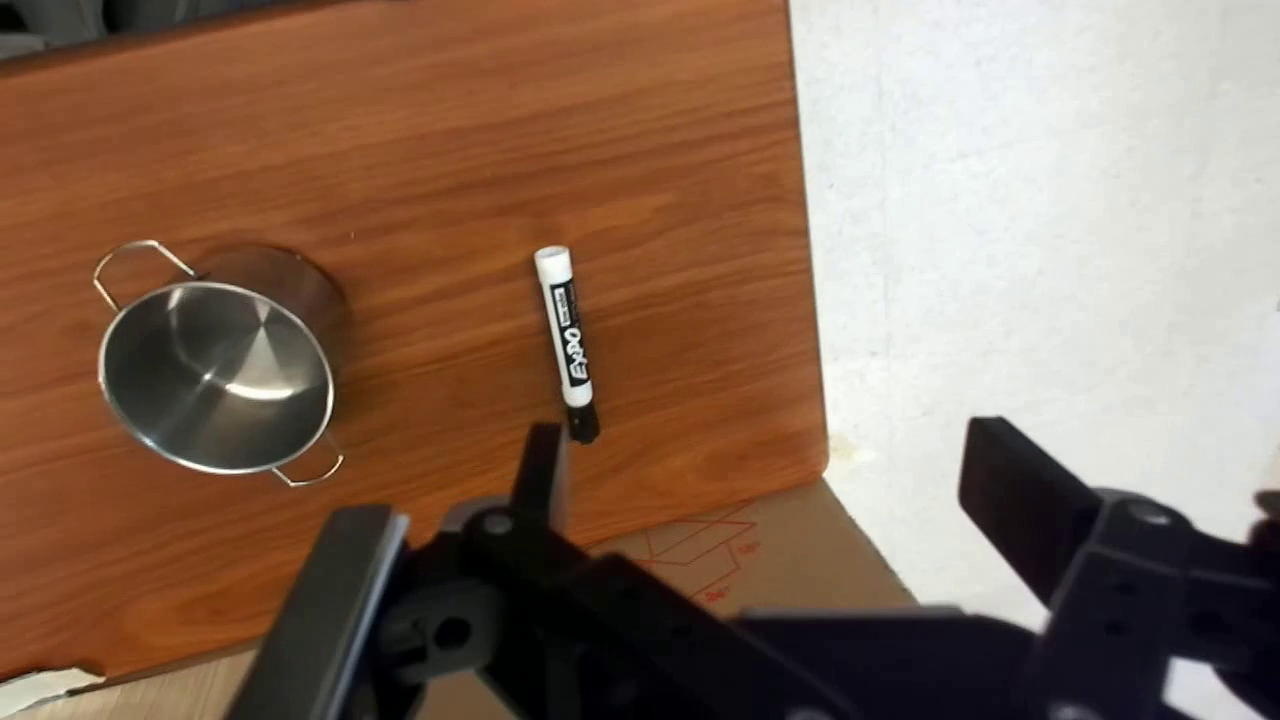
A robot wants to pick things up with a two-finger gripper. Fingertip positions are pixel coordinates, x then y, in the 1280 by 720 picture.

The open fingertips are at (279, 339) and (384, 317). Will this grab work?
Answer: Yes

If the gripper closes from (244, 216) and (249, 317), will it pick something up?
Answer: Yes

